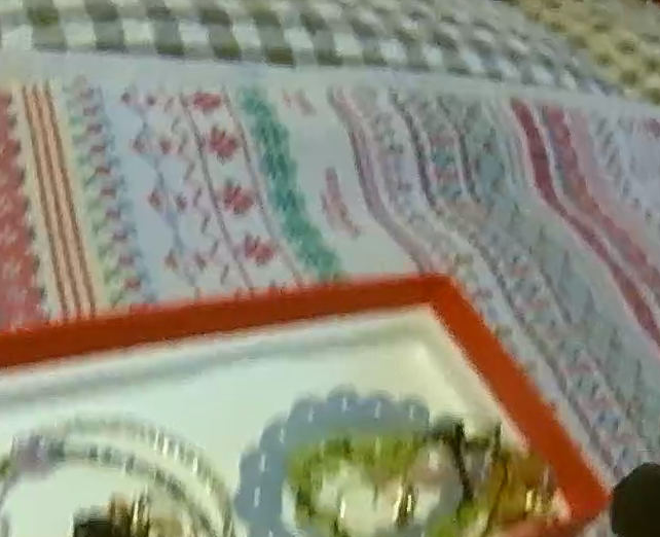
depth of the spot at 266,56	42.0 cm
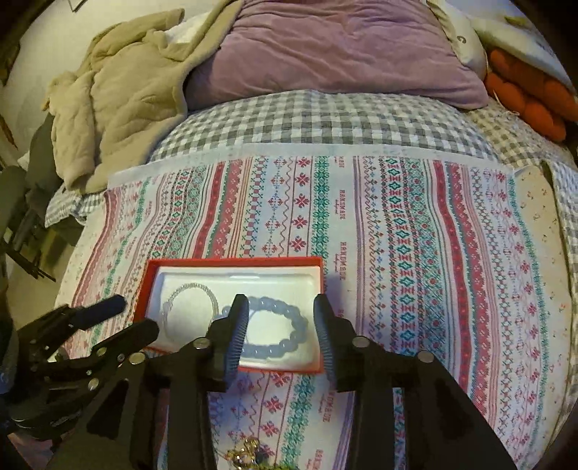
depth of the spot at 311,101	40.4 cm
